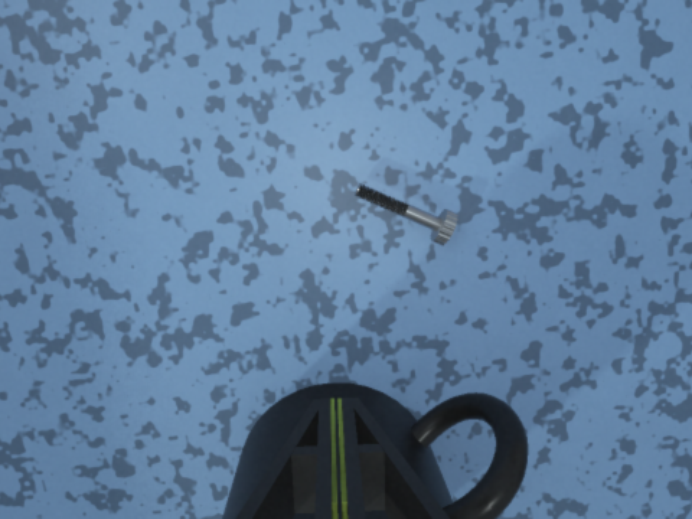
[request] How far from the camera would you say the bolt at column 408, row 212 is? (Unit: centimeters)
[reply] 20 cm.
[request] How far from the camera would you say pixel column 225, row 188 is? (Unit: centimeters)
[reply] 20 cm.
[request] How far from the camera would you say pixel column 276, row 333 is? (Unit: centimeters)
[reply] 21 cm.
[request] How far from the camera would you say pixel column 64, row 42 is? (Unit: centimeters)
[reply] 19 cm.
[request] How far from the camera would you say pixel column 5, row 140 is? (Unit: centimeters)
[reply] 19 cm.
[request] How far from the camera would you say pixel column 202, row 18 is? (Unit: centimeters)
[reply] 19 cm.
